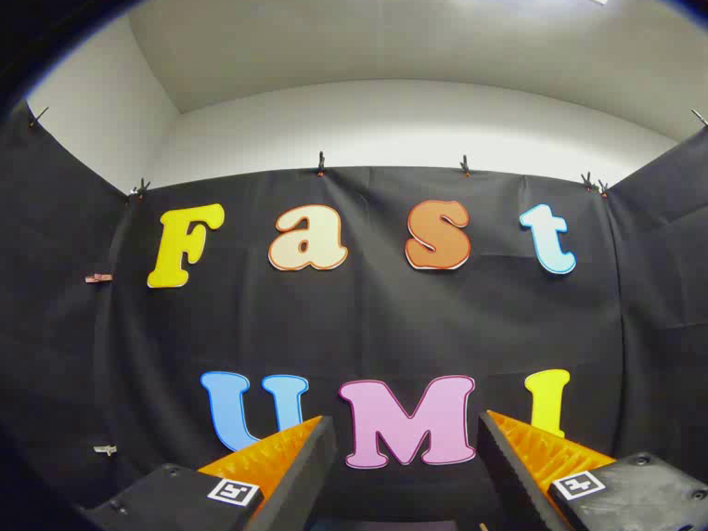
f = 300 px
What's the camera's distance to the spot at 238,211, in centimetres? ~88.1 centimetres
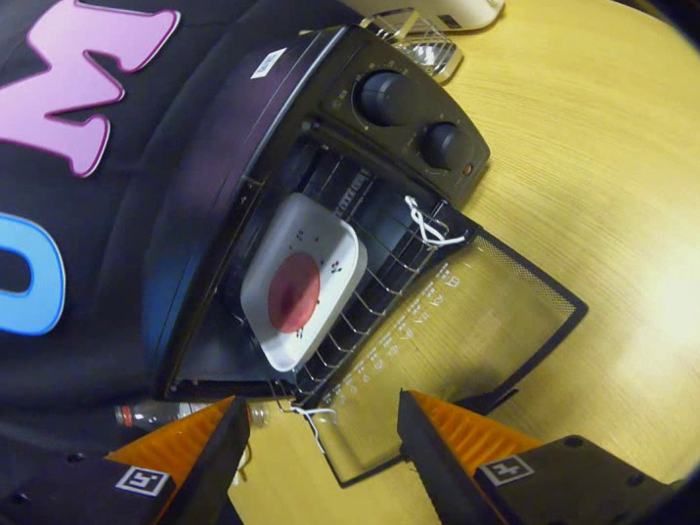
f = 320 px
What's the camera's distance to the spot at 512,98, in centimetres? ~24.6 centimetres
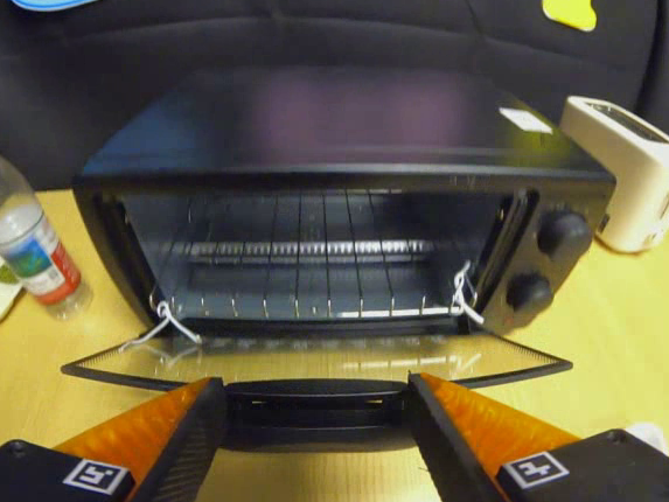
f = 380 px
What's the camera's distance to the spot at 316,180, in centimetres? ~16.9 centimetres
